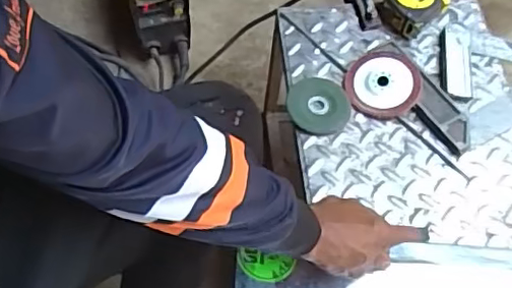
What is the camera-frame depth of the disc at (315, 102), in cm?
78.1
